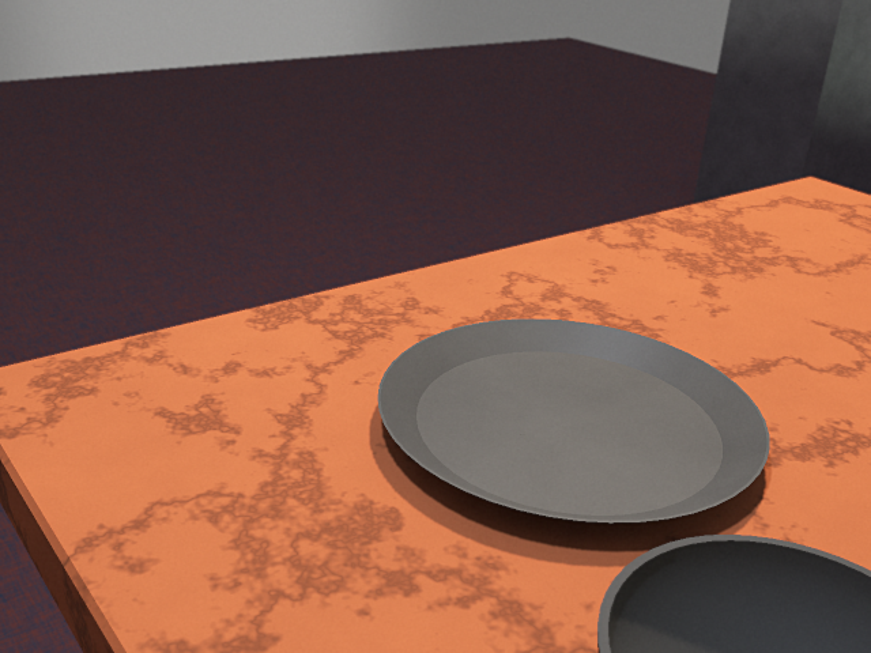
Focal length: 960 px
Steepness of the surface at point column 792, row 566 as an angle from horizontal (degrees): 74
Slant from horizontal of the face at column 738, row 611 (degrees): 48
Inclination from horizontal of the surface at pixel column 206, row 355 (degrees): 0
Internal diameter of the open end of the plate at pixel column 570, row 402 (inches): 5.5
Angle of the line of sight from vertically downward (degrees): 64
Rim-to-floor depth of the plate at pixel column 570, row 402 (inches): 0.3
